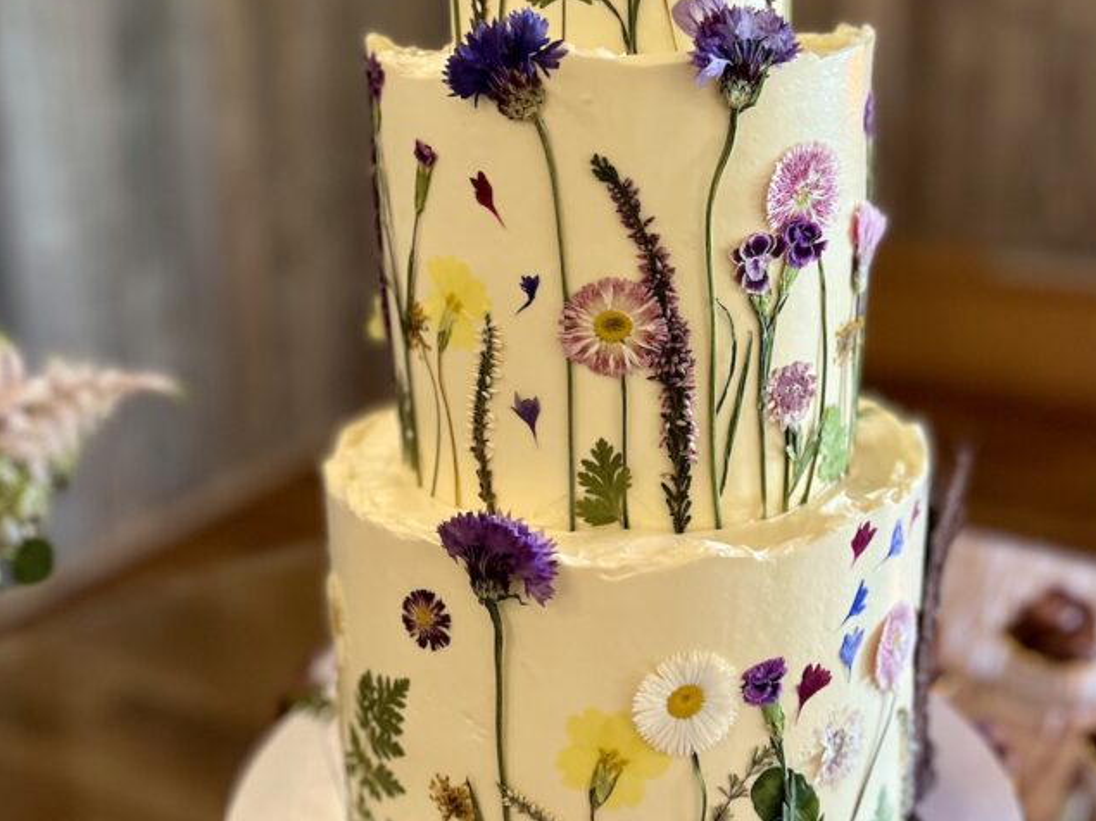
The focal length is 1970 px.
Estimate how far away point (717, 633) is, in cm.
64.7
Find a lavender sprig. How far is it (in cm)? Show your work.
Location: (672, 344)
Endpoints: (604, 157), (691, 521)
Size in pixels = √((691 - 604)² + (521 - 157)²) = 374 px
Physical size ≈ 12.3 cm
Depth = focal length · physical size / size in pixels = 1970 · 12.3 / 374 = 64.8 cm
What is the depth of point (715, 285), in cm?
64.7
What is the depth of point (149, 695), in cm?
106.6
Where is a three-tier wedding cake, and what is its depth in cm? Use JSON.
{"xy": [623, 309], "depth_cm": 64.3}
